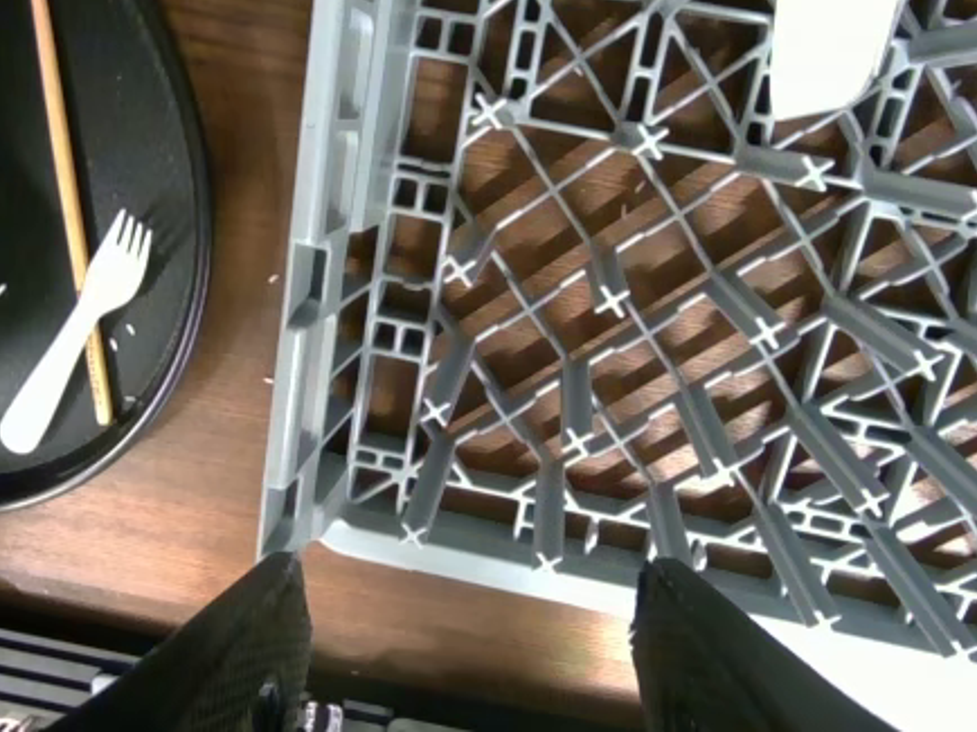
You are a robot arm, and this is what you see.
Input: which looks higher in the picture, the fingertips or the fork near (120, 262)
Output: the fork near (120, 262)
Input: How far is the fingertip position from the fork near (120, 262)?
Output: 12.7 in
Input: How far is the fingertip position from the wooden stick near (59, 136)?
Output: 13.6 in
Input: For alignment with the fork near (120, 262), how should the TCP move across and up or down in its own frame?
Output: left by 6.9 in / down by 1.9 in
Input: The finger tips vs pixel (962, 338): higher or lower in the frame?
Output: lower
